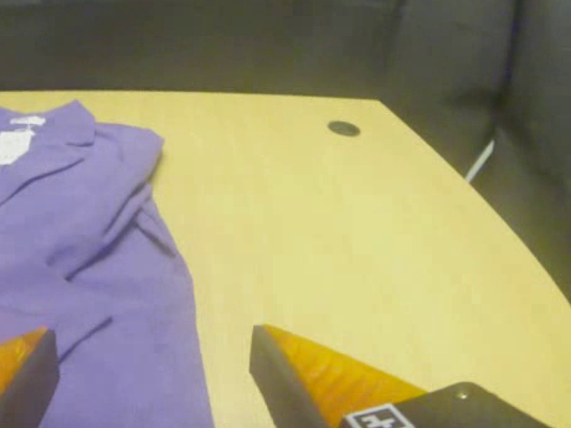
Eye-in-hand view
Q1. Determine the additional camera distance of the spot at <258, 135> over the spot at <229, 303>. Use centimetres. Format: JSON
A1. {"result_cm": 24.4}

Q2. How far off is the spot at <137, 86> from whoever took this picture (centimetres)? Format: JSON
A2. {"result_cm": 64.3}

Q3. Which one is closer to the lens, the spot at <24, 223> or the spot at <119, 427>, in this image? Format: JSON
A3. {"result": "spot at <119, 427>"}

